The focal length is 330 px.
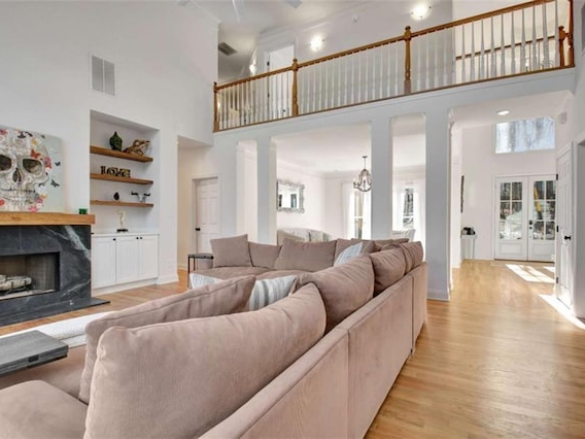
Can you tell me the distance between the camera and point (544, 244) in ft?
27.4

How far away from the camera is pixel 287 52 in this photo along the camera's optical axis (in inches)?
306

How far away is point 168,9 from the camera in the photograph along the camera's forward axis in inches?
230

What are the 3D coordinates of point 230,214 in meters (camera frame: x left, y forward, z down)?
(1.28, 6.65, -0.10)

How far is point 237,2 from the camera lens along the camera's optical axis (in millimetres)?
3921

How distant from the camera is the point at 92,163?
518 centimetres

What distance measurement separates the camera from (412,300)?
263 centimetres

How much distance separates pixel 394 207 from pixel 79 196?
7.88 m

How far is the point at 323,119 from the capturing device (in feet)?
18.8

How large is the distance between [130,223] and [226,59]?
18.1 feet

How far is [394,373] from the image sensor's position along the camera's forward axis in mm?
2131

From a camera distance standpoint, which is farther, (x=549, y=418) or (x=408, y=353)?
(x=408, y=353)

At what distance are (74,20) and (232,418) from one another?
227 inches

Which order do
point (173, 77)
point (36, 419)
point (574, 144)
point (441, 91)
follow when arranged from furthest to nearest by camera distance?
1. point (173, 77)
2. point (441, 91)
3. point (574, 144)
4. point (36, 419)

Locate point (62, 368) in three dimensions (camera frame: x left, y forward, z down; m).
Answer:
(1.08, 1.51, 0.70)

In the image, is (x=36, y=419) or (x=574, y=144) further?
(x=574, y=144)

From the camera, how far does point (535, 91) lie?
13.7 ft

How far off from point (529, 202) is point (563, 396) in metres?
7.88

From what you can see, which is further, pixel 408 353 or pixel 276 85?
pixel 276 85

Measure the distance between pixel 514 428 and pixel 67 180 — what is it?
5244mm

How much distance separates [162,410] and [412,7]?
300 inches

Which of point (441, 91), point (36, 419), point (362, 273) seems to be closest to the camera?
point (36, 419)

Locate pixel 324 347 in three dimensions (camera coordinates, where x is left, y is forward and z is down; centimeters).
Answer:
(-11, 113, 44)
